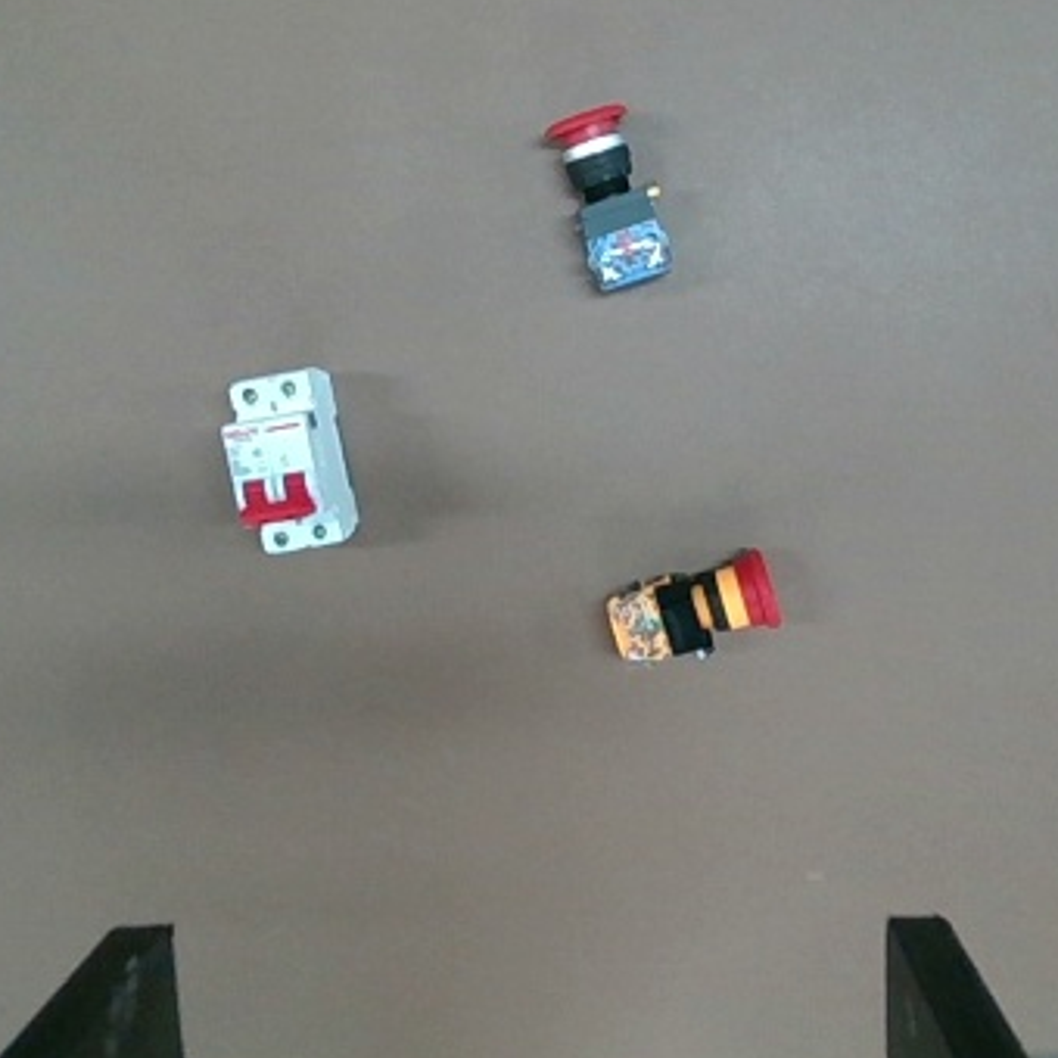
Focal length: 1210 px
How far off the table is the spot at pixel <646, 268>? Around 2.5 cm
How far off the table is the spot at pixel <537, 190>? Around 0.0 cm
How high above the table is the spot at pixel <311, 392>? Around 3.9 cm
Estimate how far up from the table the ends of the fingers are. Around 41.5 cm
